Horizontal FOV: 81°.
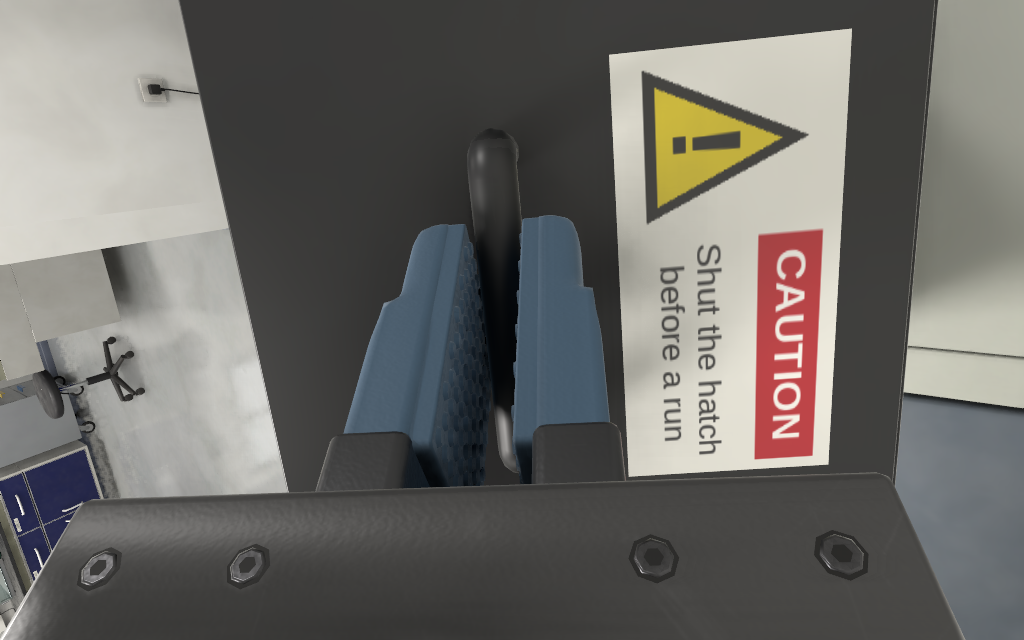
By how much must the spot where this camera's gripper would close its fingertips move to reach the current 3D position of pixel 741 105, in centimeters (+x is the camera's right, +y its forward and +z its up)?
(5.2, 0.2, 4.1)

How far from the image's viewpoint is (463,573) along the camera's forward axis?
6.1cm

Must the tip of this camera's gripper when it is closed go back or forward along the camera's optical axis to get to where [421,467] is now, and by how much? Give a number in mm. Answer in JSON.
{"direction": "back", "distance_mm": 45}

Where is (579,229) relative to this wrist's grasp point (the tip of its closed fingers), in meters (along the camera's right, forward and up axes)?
(0.017, 0.012, 0.015)

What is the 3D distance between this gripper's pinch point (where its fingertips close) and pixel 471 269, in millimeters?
16

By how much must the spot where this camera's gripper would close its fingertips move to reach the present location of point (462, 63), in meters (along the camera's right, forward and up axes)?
(-0.010, 0.003, 0.051)

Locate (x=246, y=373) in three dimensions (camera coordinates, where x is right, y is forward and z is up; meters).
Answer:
(-1.366, 3.070, -0.275)

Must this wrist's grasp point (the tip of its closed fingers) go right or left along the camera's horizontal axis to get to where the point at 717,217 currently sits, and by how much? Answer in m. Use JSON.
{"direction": "right", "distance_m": 0.050}

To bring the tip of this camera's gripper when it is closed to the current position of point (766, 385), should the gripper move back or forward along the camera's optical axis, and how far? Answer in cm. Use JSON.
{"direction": "forward", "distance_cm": 2.0}

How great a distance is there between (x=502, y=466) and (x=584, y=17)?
112mm

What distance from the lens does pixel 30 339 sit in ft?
10.601

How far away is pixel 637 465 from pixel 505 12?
115 mm

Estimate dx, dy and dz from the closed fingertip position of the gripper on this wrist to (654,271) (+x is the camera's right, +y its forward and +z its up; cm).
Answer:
(3.6, 1.3, 0.5)

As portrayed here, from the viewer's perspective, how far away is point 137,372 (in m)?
3.996

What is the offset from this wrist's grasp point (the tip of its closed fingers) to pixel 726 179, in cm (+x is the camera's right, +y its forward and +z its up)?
(5.1, 0.7, 2.6)

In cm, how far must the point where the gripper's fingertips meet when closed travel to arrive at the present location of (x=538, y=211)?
2.3

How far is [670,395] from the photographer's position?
0.503 feet

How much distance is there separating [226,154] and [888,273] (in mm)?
160

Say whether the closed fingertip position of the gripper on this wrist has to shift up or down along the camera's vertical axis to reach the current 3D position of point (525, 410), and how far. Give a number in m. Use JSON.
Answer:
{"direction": "down", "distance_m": 0.019}

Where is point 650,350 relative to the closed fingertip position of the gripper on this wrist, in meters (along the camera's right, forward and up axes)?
(0.036, 0.019, -0.014)
